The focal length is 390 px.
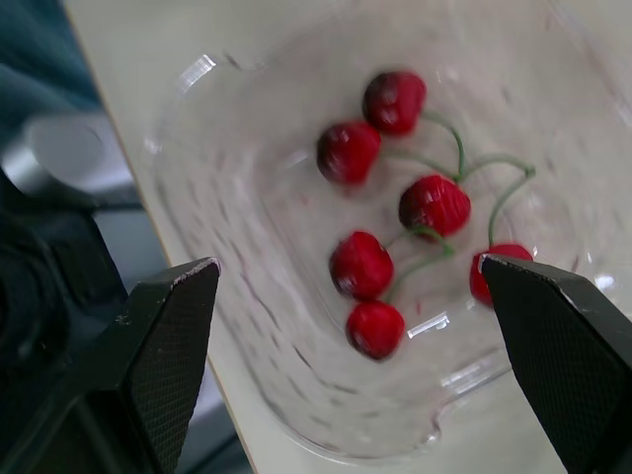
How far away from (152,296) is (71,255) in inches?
11.96

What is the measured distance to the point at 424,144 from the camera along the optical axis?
0.196 meters

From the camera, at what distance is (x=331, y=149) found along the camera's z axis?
0.184 metres

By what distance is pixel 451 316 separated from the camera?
19.0cm

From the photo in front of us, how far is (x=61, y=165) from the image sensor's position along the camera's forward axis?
13.74 inches

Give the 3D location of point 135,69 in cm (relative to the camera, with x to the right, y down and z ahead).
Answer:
(-10.1, -9.4, 21.9)

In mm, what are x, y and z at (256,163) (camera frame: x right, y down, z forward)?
(-32, -39, 208)

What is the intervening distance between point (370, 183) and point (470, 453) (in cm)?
13.8

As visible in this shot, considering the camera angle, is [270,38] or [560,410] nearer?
[560,410]

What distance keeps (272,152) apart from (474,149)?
0.336 feet

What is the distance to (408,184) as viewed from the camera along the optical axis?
0.197 m

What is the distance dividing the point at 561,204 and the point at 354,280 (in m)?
0.106

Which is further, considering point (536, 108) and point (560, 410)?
point (536, 108)

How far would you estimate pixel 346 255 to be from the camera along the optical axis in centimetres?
18.1

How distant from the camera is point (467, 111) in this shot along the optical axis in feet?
0.636

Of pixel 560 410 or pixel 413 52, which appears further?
pixel 413 52

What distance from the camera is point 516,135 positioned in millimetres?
190

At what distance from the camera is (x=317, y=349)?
0.199m

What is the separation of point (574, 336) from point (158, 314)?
72 millimetres

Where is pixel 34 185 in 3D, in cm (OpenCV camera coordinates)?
(-24.1, -4.4, 33.3)

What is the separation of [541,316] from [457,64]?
6.19 inches
